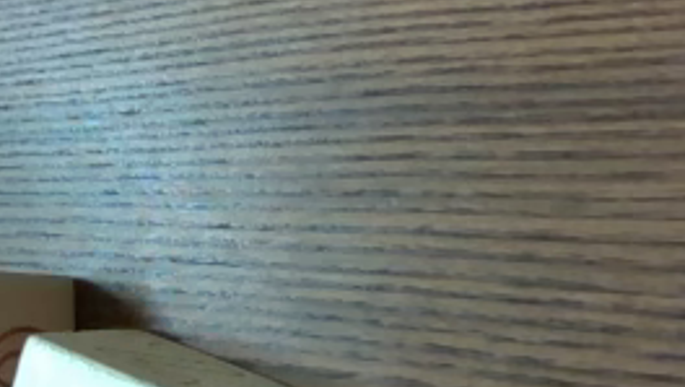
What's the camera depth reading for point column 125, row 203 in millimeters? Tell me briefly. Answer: Point column 125, row 203 sits about 142 mm away.
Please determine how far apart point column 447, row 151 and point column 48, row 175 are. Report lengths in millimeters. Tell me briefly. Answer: About 72 mm apart.
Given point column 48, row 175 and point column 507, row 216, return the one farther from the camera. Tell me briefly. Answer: Point column 48, row 175 sits farther back.
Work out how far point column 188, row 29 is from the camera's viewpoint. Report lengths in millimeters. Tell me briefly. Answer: Approximately 142 mm.
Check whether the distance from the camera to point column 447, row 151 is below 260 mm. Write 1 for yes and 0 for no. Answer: 1
